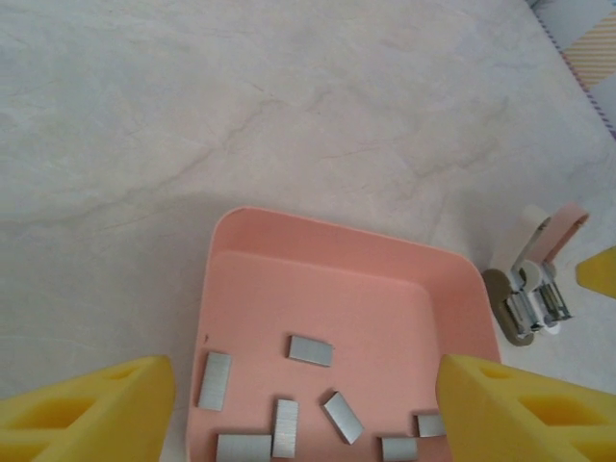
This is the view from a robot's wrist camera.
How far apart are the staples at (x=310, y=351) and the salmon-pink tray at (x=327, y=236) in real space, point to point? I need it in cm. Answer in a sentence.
That's roughly 6.7 cm.

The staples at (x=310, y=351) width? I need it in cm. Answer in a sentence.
My estimate is 1.3 cm.

